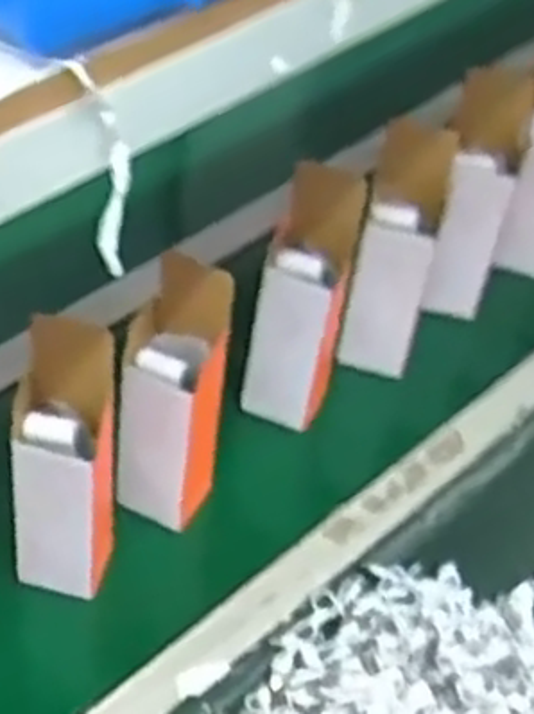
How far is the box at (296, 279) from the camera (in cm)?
100.0
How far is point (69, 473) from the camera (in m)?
0.820
